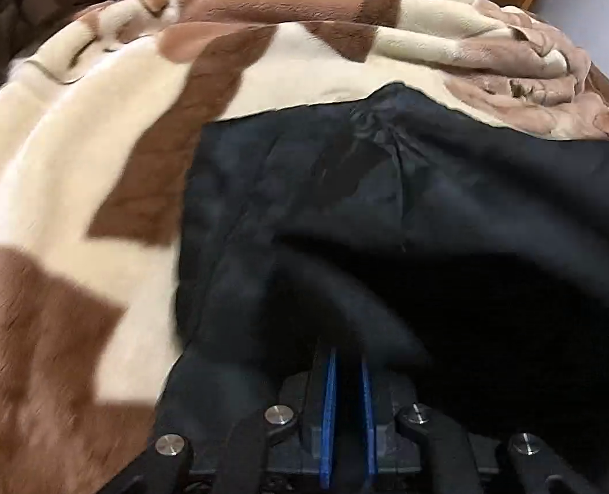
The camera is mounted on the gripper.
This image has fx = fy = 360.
How much more remote from the camera is pixel (54, 155) than pixel (129, 292)? -> 1.2 inches
In this picture, how far from the camera is pixel (605, 56)? -> 46.8 inches
How far away from the viewer does pixel (73, 278) sit? -> 7.7 inches
